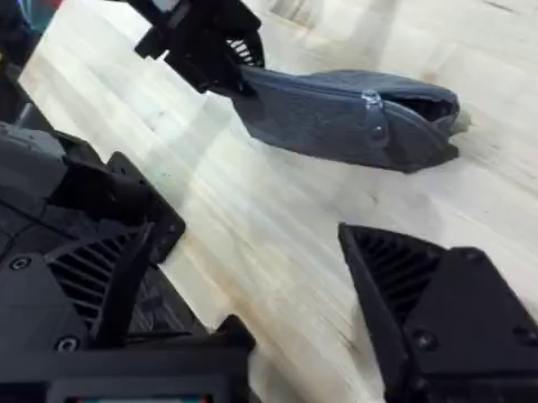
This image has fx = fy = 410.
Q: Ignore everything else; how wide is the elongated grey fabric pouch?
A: 8.7 centimetres.
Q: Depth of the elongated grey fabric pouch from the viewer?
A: 34.6 centimetres.
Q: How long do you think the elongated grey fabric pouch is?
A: 20.9 centimetres.
